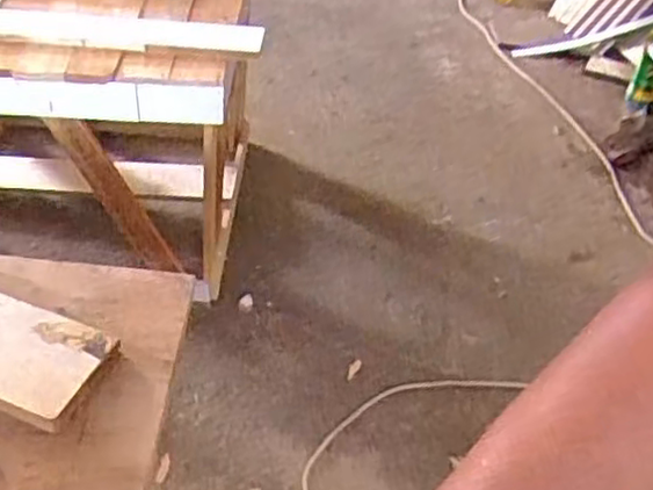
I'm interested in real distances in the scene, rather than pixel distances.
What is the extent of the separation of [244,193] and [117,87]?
0.620 metres

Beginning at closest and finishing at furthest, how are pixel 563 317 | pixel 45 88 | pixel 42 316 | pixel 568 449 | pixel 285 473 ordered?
pixel 568 449
pixel 42 316
pixel 45 88
pixel 285 473
pixel 563 317

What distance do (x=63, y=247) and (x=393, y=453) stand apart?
858mm

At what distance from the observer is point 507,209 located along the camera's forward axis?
1.993 m

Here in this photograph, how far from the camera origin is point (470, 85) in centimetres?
238.2

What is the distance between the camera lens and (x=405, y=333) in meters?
1.735

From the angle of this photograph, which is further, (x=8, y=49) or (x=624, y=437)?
(x=8, y=49)

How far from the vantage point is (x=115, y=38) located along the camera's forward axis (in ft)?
4.430

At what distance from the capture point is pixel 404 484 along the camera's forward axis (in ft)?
4.777

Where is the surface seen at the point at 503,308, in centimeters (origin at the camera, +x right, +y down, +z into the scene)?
(37.7, 14.0, 177.5)

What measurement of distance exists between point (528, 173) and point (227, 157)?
76.3 cm

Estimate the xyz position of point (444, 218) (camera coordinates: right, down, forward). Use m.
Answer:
(0.276, -0.061, 1.948)

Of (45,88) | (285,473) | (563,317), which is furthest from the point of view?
(563,317)

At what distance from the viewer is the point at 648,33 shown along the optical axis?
2.302m

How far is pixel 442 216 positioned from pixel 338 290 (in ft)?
1.117

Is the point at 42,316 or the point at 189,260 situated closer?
the point at 42,316

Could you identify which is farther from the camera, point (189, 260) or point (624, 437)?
point (189, 260)

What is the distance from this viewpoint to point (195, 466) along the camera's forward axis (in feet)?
4.670

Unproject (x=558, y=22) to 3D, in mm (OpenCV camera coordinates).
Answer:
(677, -663, 2504)

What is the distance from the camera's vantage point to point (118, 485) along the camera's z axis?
23.59 inches

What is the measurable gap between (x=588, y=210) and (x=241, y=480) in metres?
1.091

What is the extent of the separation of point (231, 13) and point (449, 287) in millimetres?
779

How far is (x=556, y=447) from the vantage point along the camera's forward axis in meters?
0.402
